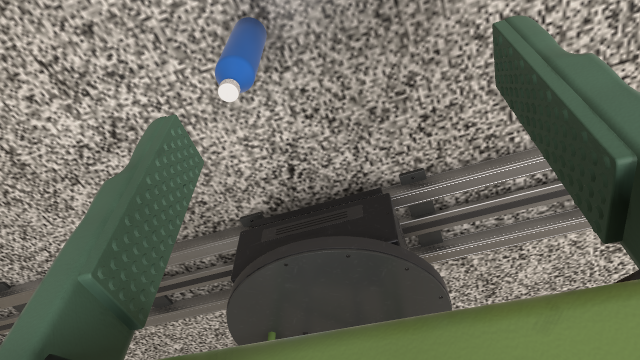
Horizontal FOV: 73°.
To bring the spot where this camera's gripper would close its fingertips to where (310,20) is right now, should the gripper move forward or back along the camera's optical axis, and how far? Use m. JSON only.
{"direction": "forward", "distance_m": 0.643}

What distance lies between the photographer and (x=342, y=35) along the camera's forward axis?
80.3 centimetres

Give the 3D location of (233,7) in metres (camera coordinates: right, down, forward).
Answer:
(-0.156, -0.310, 0.773)

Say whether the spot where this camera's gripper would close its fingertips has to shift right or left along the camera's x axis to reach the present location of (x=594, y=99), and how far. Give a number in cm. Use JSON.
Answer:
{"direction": "right", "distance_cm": 5.1}

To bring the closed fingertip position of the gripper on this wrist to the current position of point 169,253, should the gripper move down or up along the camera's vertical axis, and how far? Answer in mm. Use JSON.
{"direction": "down", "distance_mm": 48}

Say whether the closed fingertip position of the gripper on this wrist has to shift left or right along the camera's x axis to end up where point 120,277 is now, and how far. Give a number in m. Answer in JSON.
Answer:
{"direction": "left", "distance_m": 0.051}

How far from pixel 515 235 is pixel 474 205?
0.484ft

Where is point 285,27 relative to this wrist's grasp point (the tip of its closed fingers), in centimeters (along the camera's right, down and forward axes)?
(-6.8, -25.6, 65.1)

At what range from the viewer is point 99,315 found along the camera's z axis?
0.098 metres

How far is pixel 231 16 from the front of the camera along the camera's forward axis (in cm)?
78.3

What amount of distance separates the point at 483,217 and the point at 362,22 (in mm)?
568

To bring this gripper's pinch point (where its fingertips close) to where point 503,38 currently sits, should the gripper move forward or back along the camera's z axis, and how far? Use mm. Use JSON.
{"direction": "back", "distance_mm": 24}

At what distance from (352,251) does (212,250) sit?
0.472 metres

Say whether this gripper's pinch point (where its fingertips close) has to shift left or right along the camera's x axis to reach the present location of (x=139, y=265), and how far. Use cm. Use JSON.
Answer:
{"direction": "left", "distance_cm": 5.0}

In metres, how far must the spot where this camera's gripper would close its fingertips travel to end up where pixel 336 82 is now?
0.739

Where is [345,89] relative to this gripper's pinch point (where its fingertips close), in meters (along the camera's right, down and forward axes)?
(0.048, -0.157, 0.729)

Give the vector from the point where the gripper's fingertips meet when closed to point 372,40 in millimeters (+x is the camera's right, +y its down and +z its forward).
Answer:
(95, -236, 665)

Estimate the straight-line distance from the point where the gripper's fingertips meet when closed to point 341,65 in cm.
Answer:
72.5

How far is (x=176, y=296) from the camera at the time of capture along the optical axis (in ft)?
4.277

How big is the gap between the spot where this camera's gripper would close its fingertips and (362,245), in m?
0.679
